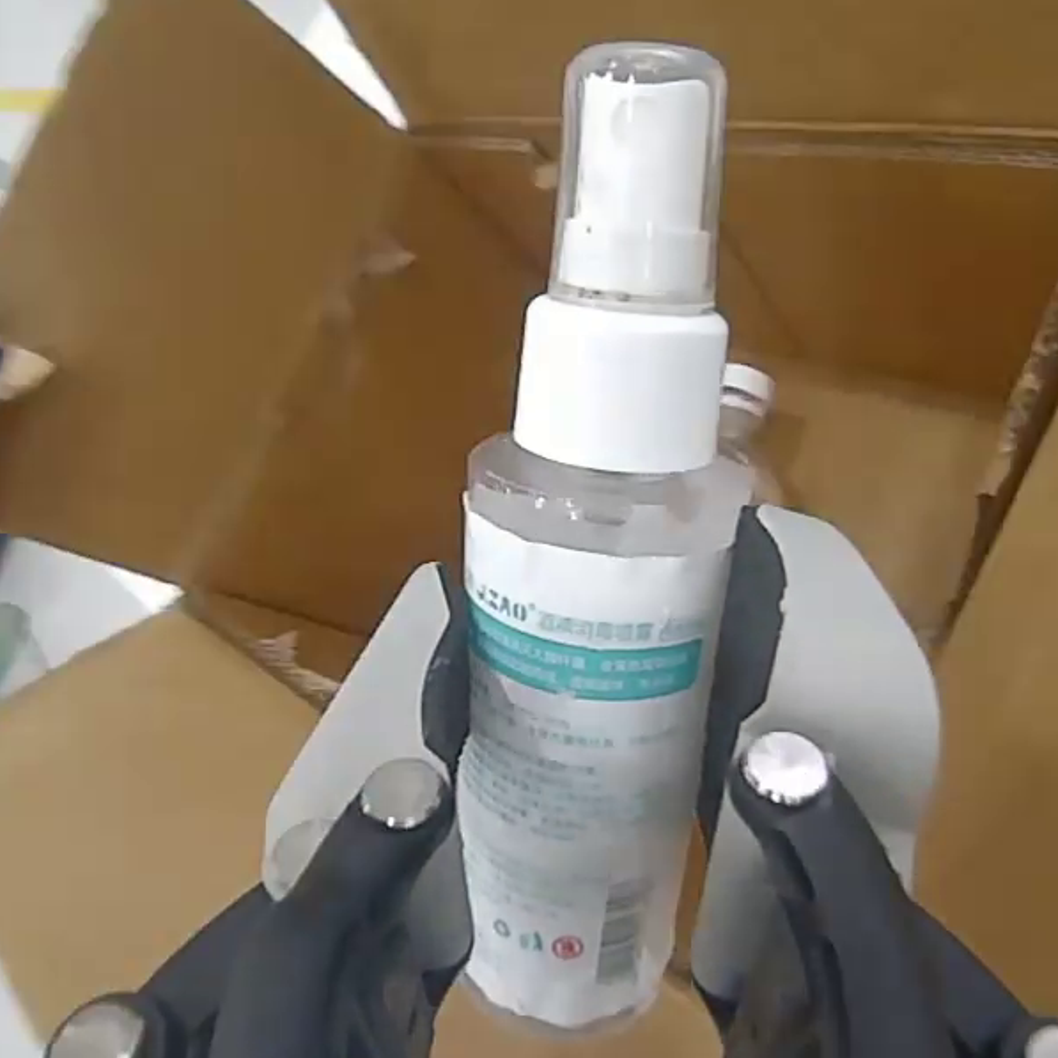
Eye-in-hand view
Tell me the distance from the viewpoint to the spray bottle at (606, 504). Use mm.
104
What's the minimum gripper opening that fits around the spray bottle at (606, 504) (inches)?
1.3
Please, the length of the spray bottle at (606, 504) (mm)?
134
